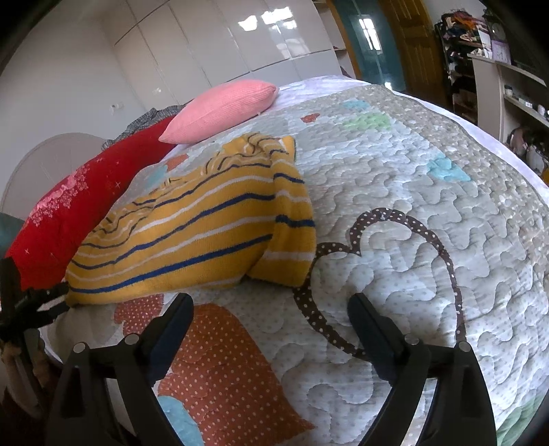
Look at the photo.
Please compare the quilted bed located at [429, 192] and the surface at [149, 73] and say which is nearer to the camera. Answer: the quilted bed located at [429, 192]
Please compare the surface at [132, 89] and the surface at [276, 227] and say which is nearer to the camera. Answer: the surface at [276, 227]
Estimate the camera's range to the surface at [119, 160]. Answer: about 58.3 cm
Is the surface at [93, 223] nearer to the camera than the surface at [139, 94], or the other way round? Answer: the surface at [93, 223]
Give me the range from the camera to the surface at [235, 196]. Answer: about 15.0 cm
how far is the quilted bed located at [429, 192] from the surface at [149, 73] in real life Answer: about 262.0 cm
How long would a straight line from the surface at [235, 196] to the surface at [119, 160] be? Answer: about 72.3 cm
how far apart the surface at [93, 223] and the surface at [276, 227] Answer: about 69.5 cm
